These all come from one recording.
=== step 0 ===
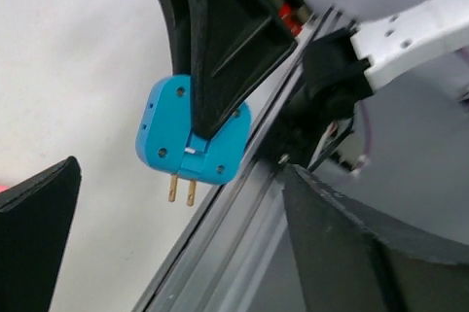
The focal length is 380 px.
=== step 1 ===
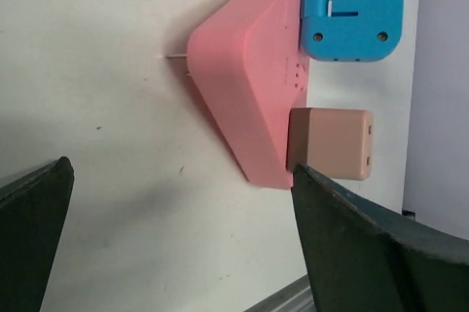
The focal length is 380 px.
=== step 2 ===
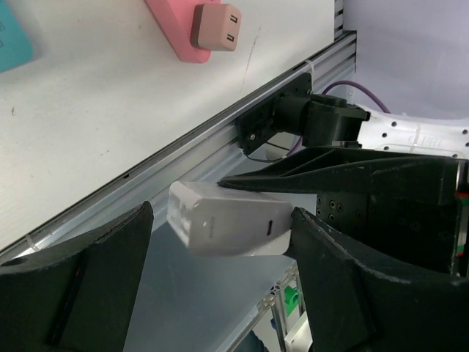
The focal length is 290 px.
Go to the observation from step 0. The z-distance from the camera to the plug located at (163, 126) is 8 in.
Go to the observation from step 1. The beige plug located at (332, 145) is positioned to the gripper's right.
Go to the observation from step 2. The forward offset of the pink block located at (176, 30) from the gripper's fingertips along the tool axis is 9 in.
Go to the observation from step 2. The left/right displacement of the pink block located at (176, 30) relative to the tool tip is 2 in left.
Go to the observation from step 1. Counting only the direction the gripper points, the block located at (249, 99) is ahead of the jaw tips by 2 in.
